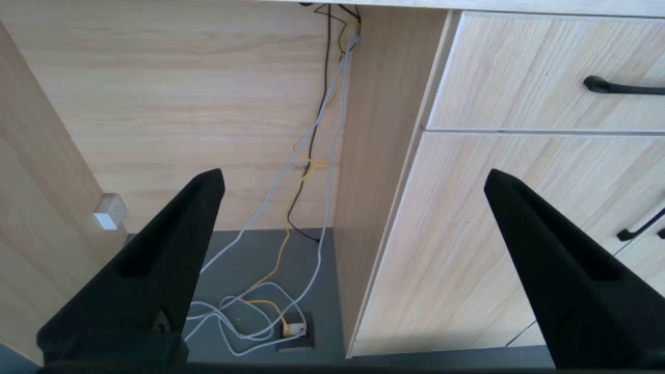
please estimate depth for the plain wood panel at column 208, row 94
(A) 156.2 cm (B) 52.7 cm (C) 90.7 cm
C
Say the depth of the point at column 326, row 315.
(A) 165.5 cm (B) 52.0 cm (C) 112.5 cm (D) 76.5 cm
C
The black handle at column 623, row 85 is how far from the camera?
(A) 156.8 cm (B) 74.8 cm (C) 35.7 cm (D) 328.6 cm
C
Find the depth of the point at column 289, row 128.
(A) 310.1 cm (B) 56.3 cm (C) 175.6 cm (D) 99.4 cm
D
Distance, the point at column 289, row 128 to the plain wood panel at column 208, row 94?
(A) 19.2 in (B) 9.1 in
B
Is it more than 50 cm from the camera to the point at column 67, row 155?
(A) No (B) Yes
B
